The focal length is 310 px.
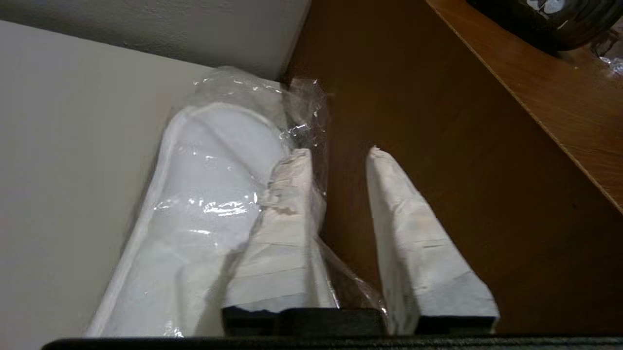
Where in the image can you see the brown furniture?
(438, 146)

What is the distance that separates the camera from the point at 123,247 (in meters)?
0.185
